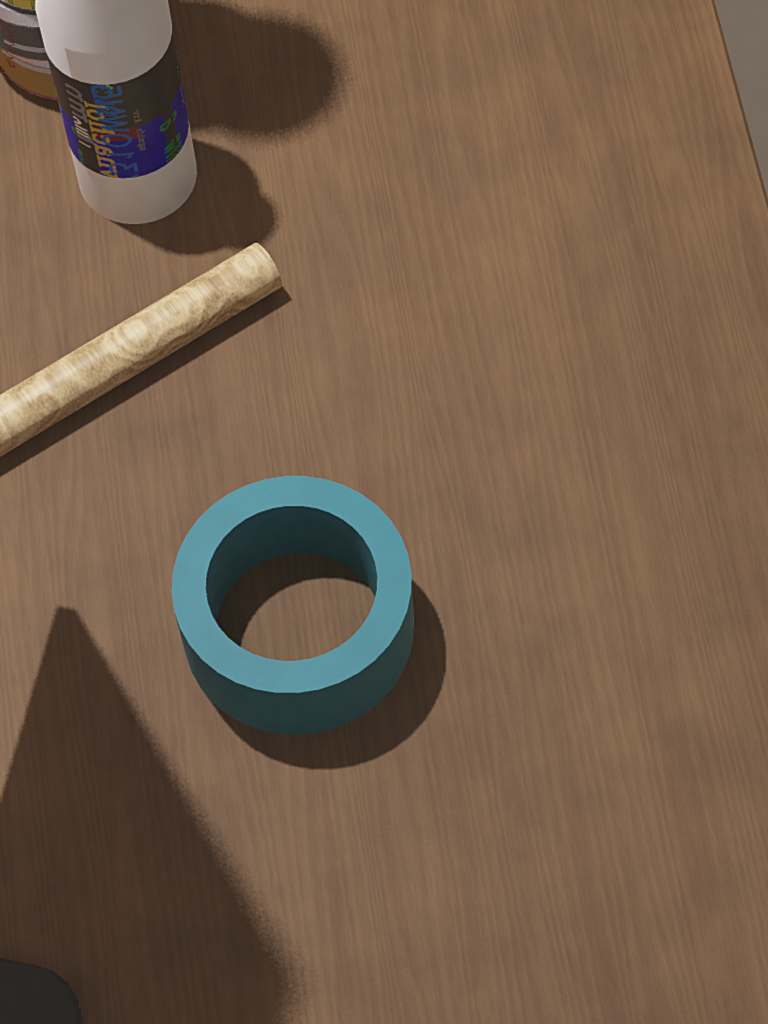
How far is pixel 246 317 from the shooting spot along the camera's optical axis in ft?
4.03

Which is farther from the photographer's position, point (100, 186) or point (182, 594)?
point (100, 186)

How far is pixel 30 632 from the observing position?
3.789 feet

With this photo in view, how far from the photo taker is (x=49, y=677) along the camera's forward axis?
3.754 ft

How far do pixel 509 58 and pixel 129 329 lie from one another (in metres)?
0.26

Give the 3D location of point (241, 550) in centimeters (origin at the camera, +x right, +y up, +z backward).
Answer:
(-6.5, -1.8, -114.5)

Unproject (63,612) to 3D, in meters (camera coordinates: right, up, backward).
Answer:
(-0.148, -0.046, -1.159)

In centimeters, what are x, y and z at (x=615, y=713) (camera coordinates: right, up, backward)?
(10.4, -9.0, -112.7)

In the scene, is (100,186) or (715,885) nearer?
(715,885)

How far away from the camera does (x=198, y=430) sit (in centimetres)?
120.0

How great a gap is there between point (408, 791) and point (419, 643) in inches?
2.83

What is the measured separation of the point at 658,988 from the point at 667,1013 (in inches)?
0.45

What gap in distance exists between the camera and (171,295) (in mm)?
1208

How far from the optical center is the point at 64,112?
1.19m

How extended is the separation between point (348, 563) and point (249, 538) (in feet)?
0.17

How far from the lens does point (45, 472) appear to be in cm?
119.3

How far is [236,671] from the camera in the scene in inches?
42.92

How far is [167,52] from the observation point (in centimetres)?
116.3

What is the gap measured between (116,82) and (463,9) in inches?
9.29

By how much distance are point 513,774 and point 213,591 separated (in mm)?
158
